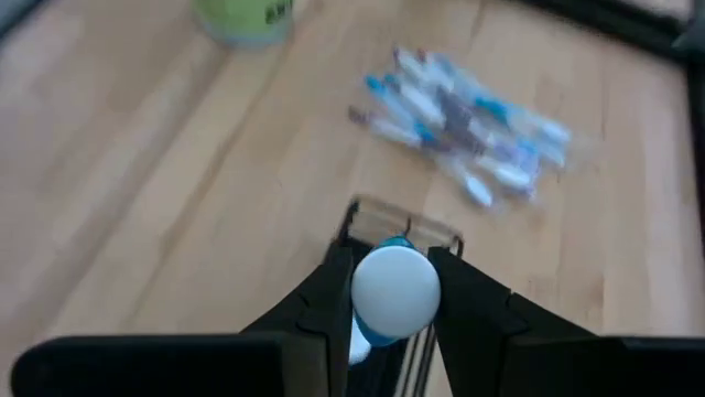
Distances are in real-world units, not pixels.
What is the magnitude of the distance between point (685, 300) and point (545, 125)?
0.22 meters

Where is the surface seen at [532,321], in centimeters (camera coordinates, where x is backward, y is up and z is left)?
(-6.2, -2.1, -3.1)

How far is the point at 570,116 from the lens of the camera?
42.4 centimetres

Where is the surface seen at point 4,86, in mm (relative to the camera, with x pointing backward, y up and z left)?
(-317, 102, 313)

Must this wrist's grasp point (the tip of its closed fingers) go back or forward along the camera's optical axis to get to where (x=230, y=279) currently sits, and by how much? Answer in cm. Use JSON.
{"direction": "forward", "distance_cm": 17.8}

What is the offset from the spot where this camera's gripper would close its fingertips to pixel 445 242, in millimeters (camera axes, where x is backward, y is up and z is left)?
(-231, -21, -77)

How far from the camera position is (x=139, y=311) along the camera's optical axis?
26.7cm

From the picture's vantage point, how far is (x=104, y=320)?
26.0 cm

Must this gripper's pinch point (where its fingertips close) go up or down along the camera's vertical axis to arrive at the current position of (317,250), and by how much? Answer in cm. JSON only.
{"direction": "down", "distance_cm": 2.5}

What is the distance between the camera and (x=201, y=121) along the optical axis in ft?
1.11

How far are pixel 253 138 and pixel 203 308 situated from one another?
0.16 meters

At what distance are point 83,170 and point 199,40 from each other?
0.18 metres

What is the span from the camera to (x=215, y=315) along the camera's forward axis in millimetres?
275

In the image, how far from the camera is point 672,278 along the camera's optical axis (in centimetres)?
35.8

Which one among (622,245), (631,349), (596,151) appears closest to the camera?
(631,349)

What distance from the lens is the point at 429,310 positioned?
0.09m

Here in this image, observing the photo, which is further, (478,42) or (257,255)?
(478,42)

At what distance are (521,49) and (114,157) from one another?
0.48 meters

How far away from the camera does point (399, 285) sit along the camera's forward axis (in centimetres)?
8.8

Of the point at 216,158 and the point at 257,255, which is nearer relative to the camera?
the point at 257,255

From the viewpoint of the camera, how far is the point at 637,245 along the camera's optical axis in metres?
0.37

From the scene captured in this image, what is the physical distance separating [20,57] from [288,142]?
0.857 feet

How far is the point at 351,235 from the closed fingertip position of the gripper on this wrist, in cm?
21.0

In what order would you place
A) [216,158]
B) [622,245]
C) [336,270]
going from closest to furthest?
[336,270]
[216,158]
[622,245]

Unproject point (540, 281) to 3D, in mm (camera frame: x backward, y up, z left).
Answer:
(-333, -76, -175)

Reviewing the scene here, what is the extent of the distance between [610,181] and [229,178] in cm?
40.6

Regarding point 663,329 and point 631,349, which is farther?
point 663,329
